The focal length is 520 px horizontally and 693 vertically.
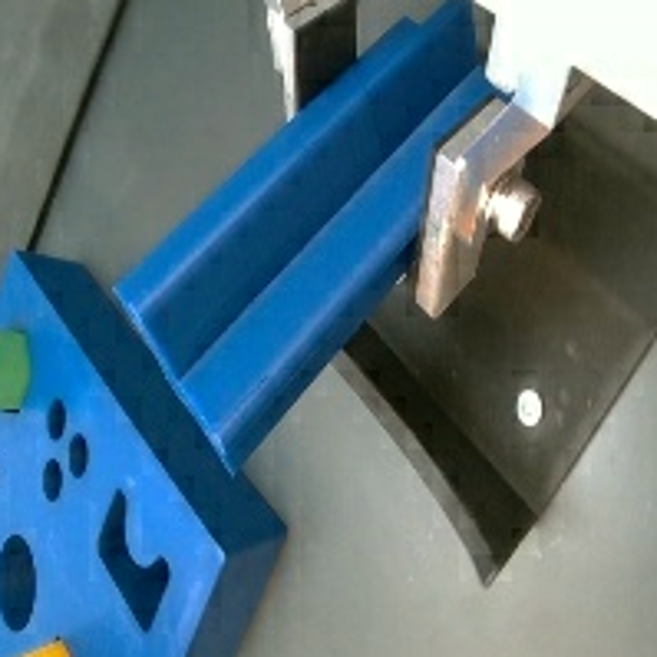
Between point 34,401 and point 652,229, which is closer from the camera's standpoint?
point 652,229

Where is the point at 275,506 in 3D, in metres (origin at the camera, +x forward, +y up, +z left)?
(0.281, -0.072, 0.028)

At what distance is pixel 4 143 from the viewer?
0.385 metres

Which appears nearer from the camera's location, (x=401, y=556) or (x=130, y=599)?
(x=401, y=556)

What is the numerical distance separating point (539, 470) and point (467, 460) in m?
0.033

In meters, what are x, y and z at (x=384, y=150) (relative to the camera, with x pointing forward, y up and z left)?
(0.143, 0.037, -0.016)

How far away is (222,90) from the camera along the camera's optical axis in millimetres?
320

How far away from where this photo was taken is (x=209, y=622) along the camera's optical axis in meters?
0.249

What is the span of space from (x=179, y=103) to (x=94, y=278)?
0.378 ft

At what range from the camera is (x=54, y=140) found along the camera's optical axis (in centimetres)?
39.1

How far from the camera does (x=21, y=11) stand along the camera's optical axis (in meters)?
0.360

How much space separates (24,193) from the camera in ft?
1.308

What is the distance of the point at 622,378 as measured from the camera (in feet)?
0.632

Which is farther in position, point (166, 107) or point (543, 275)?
point (166, 107)

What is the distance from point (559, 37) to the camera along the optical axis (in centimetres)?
7.2

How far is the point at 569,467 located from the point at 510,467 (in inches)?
0.91

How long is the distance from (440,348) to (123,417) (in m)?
0.166

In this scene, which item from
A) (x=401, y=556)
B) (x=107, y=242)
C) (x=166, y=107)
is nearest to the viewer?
(x=401, y=556)

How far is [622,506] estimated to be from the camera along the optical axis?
0.644ft

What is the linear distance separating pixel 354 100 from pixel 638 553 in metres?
0.166

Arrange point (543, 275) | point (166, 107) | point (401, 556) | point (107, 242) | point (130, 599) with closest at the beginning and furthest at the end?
point (543, 275), point (401, 556), point (130, 599), point (166, 107), point (107, 242)

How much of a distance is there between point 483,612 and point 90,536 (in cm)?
20.6

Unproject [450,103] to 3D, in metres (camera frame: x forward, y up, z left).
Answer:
(0.139, 0.046, -0.033)
